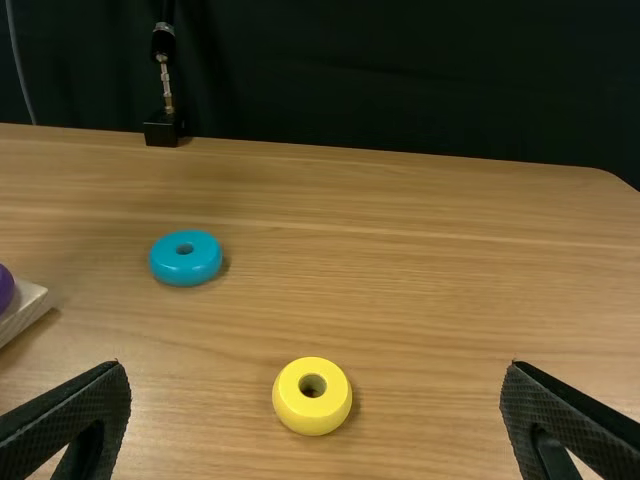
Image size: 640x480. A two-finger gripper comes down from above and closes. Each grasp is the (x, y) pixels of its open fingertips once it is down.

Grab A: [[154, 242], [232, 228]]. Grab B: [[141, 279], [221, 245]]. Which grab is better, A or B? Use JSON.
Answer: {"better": "B", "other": "slips"}

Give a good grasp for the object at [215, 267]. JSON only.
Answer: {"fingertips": [[137, 271], [233, 256]]}

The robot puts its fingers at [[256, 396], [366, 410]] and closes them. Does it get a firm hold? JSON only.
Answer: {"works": true}

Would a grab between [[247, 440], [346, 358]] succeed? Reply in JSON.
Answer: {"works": true}

